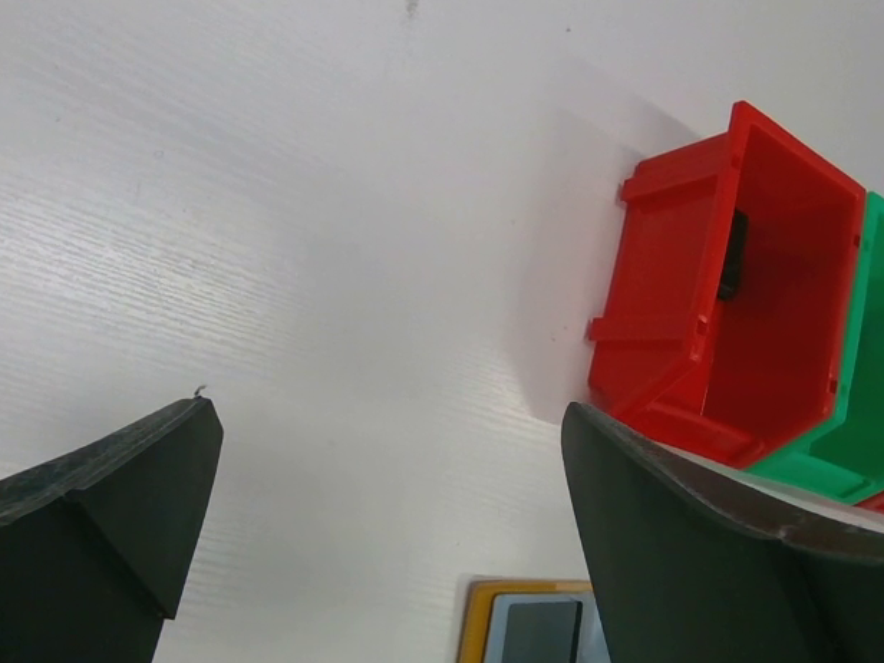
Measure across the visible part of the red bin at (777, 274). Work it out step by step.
Real size ~ 13.0 cm
Edge pixels: (619, 256), (846, 309)
Apparent size = sqrt((846 - 619)**2 + (309 - 256)**2) = 233 px
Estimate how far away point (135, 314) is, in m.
0.263
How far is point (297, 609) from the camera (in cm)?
29.1
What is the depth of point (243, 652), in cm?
28.0
